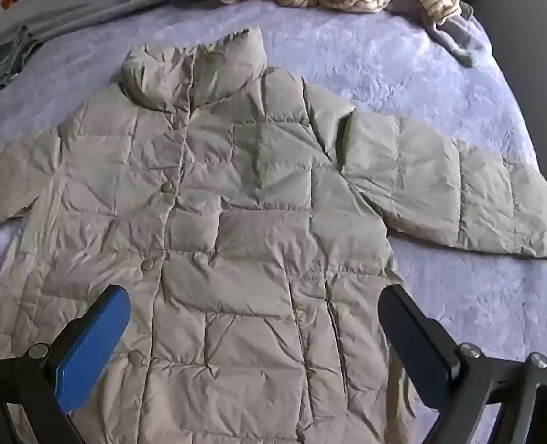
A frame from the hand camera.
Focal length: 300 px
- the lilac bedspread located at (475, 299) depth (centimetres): 30.1
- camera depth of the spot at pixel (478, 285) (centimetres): 30.7
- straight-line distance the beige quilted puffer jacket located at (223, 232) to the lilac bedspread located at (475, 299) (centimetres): 32.6
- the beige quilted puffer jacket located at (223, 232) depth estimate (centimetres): 31.6
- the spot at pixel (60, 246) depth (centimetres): 31.8
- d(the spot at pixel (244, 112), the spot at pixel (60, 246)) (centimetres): 31.3
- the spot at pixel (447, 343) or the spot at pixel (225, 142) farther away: spot at pixel (225, 142)
